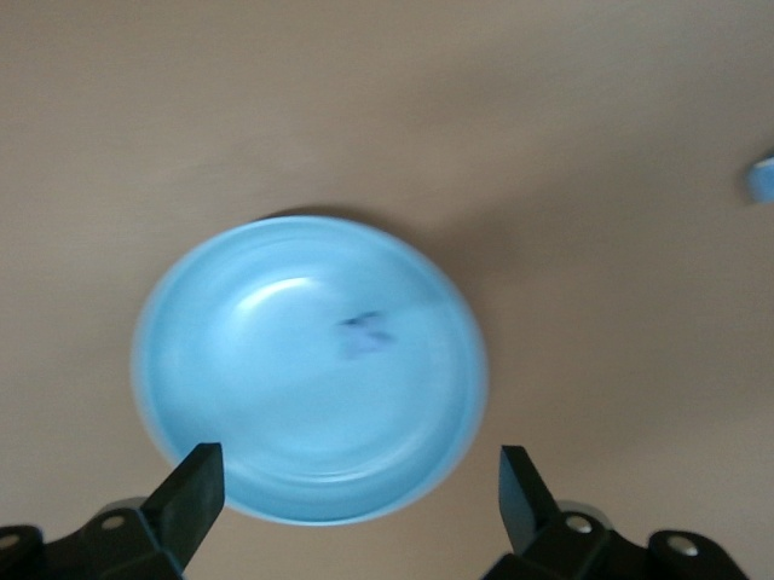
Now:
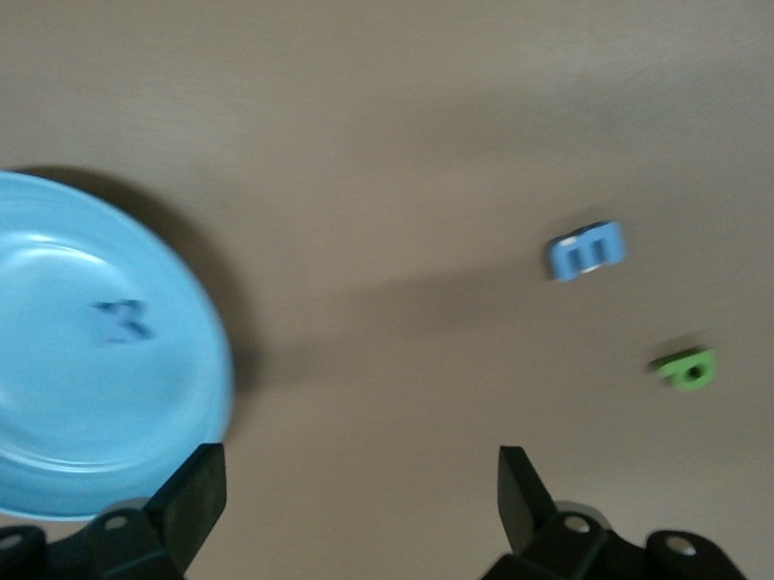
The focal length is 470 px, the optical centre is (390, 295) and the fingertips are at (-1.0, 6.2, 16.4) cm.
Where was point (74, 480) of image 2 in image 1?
[339, 487]
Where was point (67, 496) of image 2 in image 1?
[336, 502]
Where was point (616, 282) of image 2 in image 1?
out of view
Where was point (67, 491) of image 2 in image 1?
[333, 498]
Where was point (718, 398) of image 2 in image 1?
out of view
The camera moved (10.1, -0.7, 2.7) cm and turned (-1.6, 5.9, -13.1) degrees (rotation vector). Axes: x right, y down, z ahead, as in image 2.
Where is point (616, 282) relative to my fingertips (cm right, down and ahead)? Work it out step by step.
Same point in image 1: out of view, so can't triangulate
Depth by eye ≈ 27.2 cm
Right of the camera = (x − centre x) × depth / focal length = (616 − 390) × 27.2 / 470 = 13.1 cm
Down from the camera = (y − centre y) × depth / focal length = (282 − 295) × 27.2 / 470 = -0.8 cm
From the fingertips = (right, down, depth) − fingertips = (13.1, -0.8, 27.2) − (-1.0, 6.2, 16.4) = (14.1, -7.0, 10.8) cm
Is that point where the fingertips would close? no
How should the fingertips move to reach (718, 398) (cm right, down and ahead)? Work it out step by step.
Same point in image 1: out of view, so can't triangulate
Depth by eye ≈ 30.1 cm
Right of the camera ≈ 21.3 cm
Down from the camera ≈ 6.7 cm
From the fingertips = (right, down, depth) − fingertips = (21.3, 6.7, 30.1) − (-1.0, 6.2, 16.4) = (22.3, 0.5, 13.7) cm
Is that point where the fingertips would close? no
